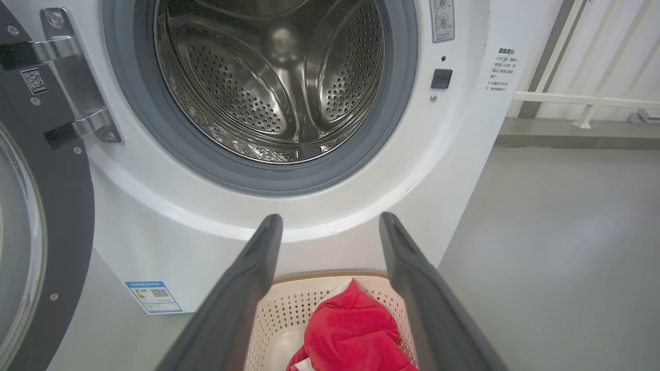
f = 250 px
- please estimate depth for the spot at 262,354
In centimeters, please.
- approx. 38 centimeters
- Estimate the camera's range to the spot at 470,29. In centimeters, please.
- approx. 25 centimeters
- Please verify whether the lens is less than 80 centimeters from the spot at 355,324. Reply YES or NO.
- YES
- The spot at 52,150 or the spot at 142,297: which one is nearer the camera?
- the spot at 52,150
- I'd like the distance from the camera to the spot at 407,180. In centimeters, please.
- approx. 36 centimeters
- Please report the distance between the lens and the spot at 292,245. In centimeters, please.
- approx. 38 centimeters
